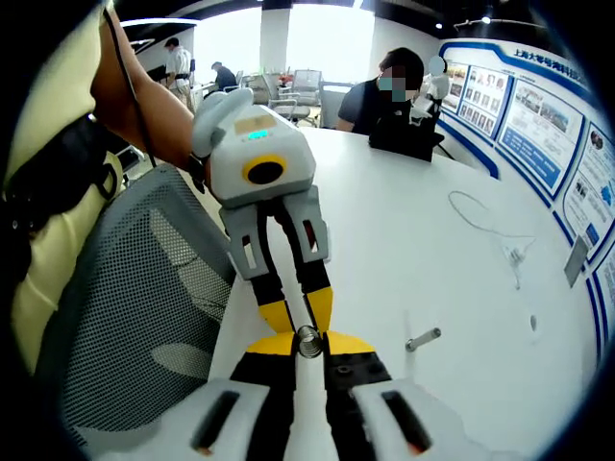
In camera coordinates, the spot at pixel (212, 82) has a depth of 2775 millimetres.
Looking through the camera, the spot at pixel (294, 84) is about 2565 millimetres away.
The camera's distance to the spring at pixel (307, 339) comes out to 113 millimetres.
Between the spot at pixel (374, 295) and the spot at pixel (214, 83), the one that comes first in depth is the spot at pixel (374, 295).
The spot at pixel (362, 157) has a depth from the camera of 519 millimetres.
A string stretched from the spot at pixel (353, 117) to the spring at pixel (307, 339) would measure 979 millimetres.
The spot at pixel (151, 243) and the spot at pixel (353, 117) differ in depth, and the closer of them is the spot at pixel (151, 243).
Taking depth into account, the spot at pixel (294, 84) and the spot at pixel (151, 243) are 3428 millimetres apart.
